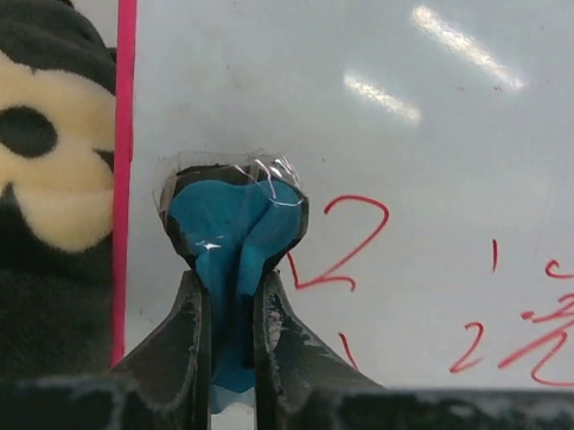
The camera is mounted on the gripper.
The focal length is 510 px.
depth at the surface at (x=407, y=4) ... 16.4 centimeters
farthest of the surface at (x=335, y=374) and the surface at (x=270, y=235) ... the surface at (x=270, y=235)
the surface at (x=127, y=161) depth estimate ... 19.1 centimeters
the surface at (x=492, y=174) camera range ... 18.5 centimeters
viewer distance to the surface at (x=308, y=90) ... 17.6 centimeters
